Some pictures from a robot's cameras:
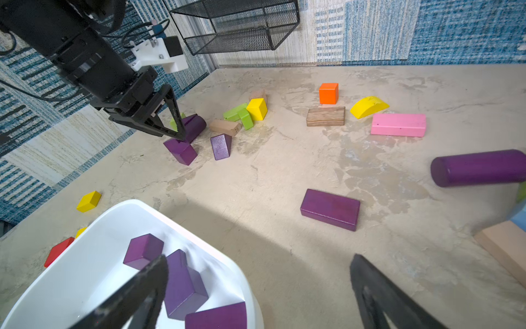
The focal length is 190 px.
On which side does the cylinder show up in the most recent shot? right
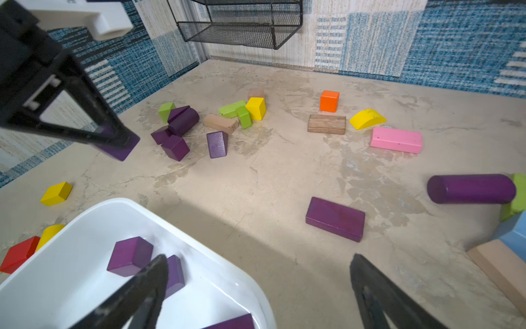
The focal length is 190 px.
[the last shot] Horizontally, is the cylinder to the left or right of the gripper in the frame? right
